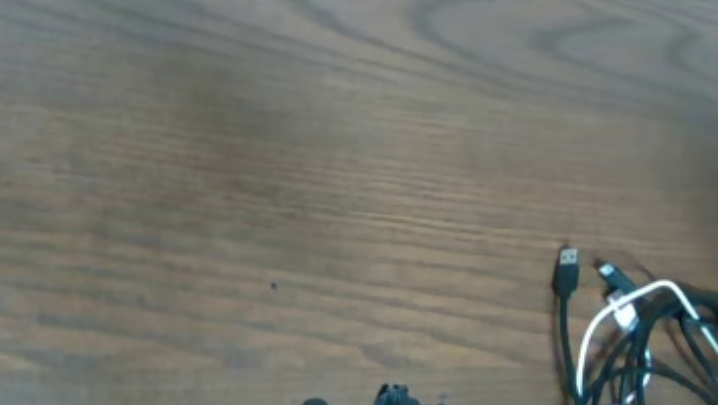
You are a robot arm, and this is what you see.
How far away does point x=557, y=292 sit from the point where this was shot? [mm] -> 431
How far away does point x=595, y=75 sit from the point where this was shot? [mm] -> 519
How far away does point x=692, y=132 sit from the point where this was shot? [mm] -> 534
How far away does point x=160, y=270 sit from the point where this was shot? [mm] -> 351
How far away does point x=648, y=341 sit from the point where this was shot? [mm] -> 445
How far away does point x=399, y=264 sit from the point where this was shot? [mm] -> 401
